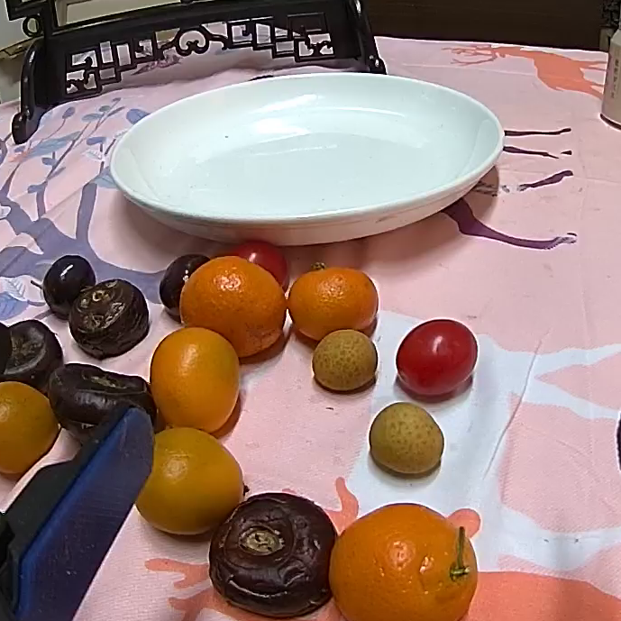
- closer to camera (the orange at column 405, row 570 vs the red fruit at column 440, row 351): the orange
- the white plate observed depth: 15 inches
